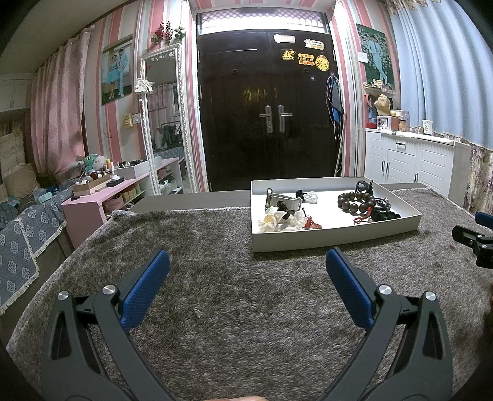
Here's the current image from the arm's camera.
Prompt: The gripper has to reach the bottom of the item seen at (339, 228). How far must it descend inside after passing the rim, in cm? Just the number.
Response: 3.1

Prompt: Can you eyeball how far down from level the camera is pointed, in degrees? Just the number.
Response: 22

